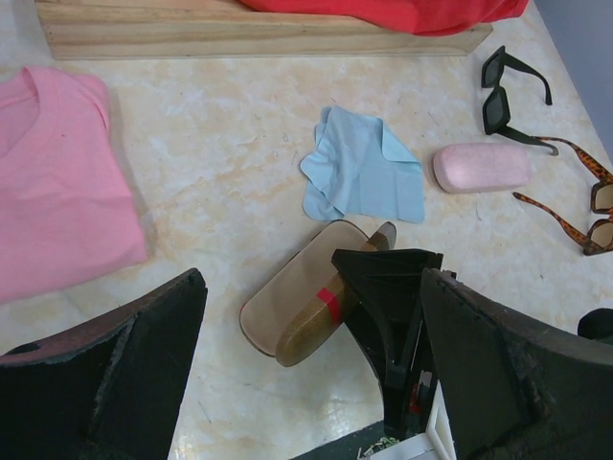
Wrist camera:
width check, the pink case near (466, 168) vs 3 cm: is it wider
yes
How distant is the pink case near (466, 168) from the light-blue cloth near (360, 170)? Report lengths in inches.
5.4 in
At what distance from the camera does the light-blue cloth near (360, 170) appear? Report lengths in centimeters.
44.3 cm
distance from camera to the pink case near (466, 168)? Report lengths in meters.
0.463 m
